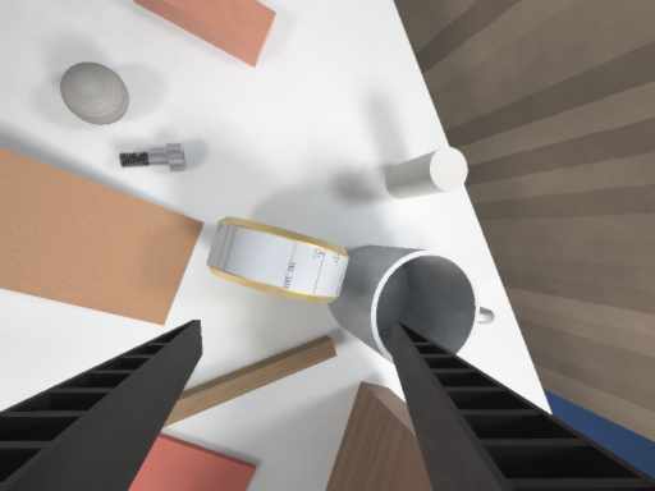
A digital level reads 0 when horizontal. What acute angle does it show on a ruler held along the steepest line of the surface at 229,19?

0 degrees.

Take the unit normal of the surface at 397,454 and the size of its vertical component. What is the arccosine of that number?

90 degrees.

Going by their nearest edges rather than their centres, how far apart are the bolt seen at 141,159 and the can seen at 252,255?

4.5 cm.

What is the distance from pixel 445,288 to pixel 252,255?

14.0 cm.

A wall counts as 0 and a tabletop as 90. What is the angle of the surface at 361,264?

0 degrees.

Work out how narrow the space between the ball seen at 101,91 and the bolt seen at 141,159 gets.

1.8 cm.

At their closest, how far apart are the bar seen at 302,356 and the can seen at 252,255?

4.2 cm.

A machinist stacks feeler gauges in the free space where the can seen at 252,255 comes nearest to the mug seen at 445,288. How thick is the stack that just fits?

0.7 cm.

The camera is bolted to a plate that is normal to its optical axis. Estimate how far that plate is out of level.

18 degrees.

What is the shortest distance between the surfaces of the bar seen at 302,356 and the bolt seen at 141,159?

14.7 cm.

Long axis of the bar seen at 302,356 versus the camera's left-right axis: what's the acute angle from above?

16 degrees.

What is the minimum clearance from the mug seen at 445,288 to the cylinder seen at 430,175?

4.2 cm.

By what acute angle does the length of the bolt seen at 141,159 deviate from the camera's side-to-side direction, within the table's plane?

7 degrees.

